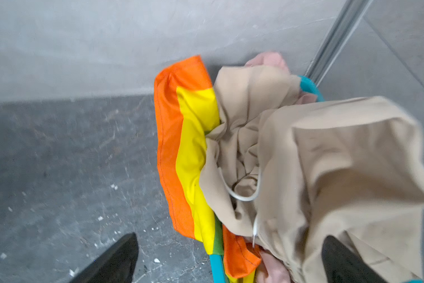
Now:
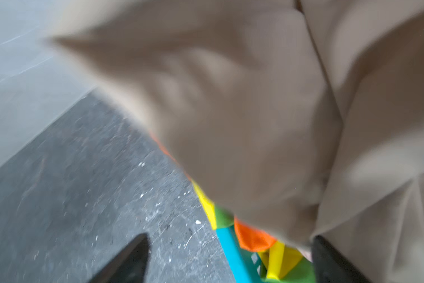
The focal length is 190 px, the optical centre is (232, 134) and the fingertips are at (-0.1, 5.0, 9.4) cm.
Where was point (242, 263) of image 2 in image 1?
out of view
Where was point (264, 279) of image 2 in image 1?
out of view
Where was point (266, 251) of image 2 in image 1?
[238, 282]
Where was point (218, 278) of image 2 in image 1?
out of view
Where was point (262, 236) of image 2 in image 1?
[244, 266]
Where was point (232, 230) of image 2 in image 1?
[222, 259]
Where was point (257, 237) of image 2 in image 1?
[238, 267]
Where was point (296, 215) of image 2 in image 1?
[294, 247]
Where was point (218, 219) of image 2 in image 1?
[215, 246]
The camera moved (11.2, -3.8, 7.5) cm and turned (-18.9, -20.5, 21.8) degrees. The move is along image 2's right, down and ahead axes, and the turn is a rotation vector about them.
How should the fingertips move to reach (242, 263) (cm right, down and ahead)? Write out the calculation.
In image 1: out of view, so can't triangulate
Depth ≈ 16.0 cm
Right of the camera ≈ 0.8 cm
Down from the camera ≈ 10.2 cm
From the fingertips = (right, down, depth) − fingertips = (0.8, 10.2, 16.0) − (-0.1, 5.0, 9.4) = (0.9, 5.2, 6.6) cm
If I closed now, would that point be between the fingertips? no
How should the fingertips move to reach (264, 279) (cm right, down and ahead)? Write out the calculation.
In image 1: out of view, so can't triangulate
Depth ≈ 15.4 cm
Right of the camera ≈ 2.6 cm
Down from the camera ≈ 11.0 cm
From the fingertips = (right, down, depth) − fingertips = (2.6, 11.0, 15.4) − (-0.1, 5.0, 9.4) = (2.7, 6.0, 6.0) cm
If I closed now, would that point be between the fingertips? no
